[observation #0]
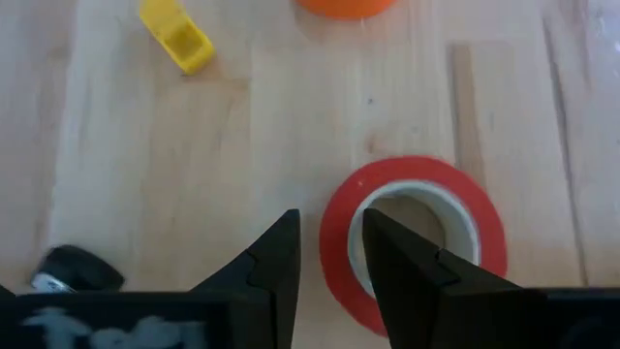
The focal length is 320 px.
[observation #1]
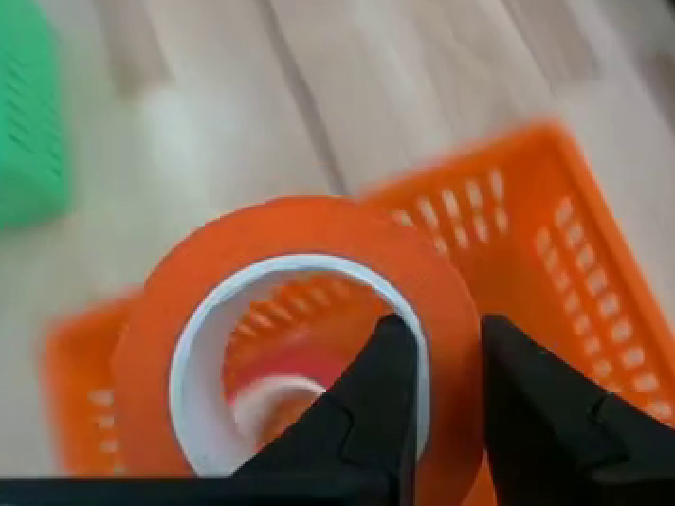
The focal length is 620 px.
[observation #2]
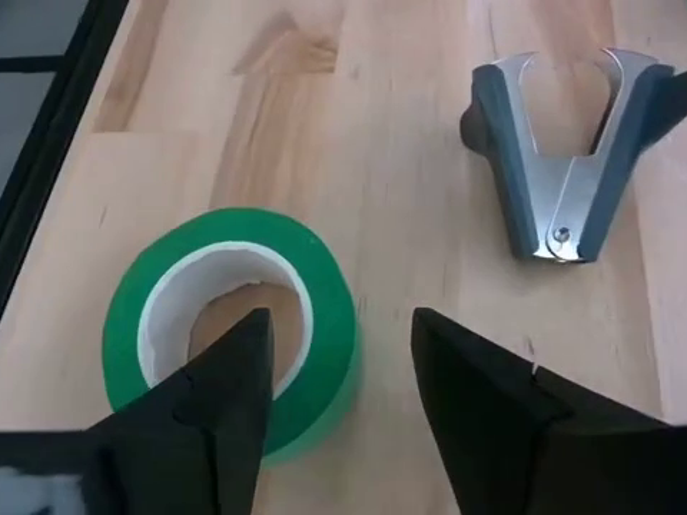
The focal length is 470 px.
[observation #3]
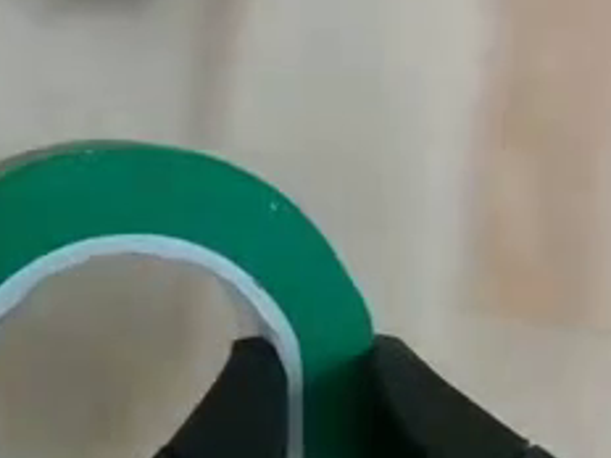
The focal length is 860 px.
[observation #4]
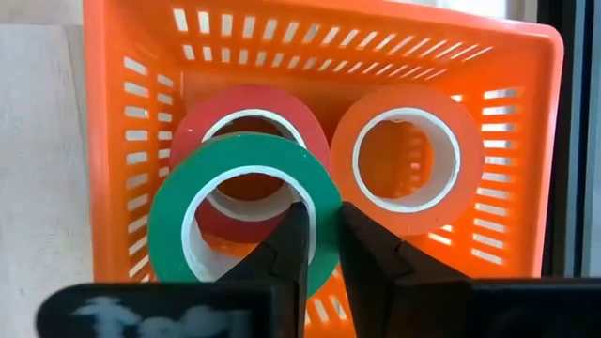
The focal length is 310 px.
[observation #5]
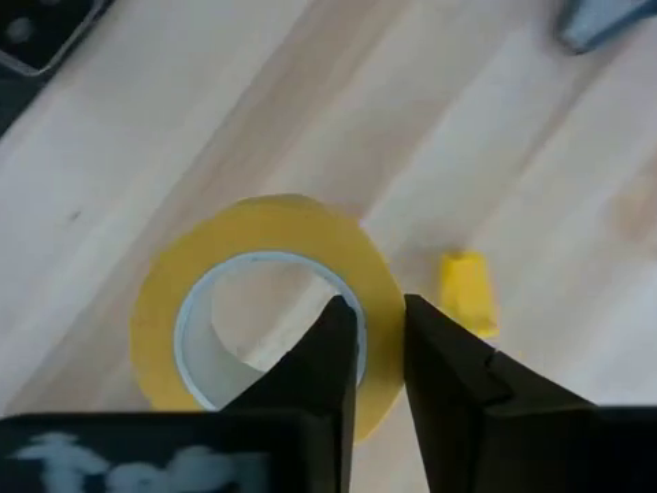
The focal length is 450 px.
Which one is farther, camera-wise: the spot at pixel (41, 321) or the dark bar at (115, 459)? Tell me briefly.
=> The spot at pixel (41, 321) is further.
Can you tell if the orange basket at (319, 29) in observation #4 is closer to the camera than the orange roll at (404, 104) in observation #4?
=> yes
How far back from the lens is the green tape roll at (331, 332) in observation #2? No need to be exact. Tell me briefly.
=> 10 cm from the camera.
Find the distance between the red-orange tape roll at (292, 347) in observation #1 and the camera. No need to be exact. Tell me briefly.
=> That's 21 cm.
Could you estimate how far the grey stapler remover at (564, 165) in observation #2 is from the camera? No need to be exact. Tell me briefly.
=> 12 cm or so.
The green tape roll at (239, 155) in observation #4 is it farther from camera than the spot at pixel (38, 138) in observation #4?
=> no
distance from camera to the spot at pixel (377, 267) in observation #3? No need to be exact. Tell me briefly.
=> Roughly 15 cm.
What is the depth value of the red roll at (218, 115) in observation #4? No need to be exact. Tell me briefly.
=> I'd estimate 11 cm.
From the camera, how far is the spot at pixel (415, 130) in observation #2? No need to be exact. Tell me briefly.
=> Depth: 14 cm.
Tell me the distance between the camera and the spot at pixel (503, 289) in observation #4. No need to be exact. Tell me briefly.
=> About 3 cm.
